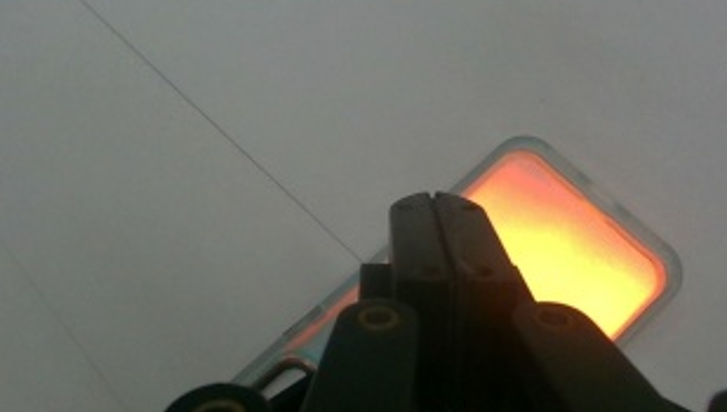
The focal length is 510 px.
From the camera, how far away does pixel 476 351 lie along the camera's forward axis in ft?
0.252

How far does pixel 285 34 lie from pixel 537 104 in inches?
4.37

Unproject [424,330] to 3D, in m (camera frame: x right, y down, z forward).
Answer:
(0.009, 0.019, 0.077)

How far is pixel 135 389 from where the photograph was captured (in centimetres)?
18.1

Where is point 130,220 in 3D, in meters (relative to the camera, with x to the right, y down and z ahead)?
(-0.091, 0.006, 0.204)

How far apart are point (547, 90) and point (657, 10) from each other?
5.8cm

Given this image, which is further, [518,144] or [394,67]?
[394,67]

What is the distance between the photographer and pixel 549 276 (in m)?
0.171

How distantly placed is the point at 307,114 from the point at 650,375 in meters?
0.154

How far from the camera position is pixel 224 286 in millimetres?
189

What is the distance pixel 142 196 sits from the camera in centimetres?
20.7

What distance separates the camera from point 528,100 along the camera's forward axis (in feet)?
0.642

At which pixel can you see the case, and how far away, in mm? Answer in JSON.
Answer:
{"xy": [579, 248], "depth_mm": 173}

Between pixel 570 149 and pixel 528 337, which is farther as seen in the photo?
pixel 570 149

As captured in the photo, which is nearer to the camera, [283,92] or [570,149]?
[570,149]

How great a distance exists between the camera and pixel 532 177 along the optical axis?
18.4 centimetres

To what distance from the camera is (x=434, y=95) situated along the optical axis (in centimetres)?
20.3

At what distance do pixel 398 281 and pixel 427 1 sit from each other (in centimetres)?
17.4
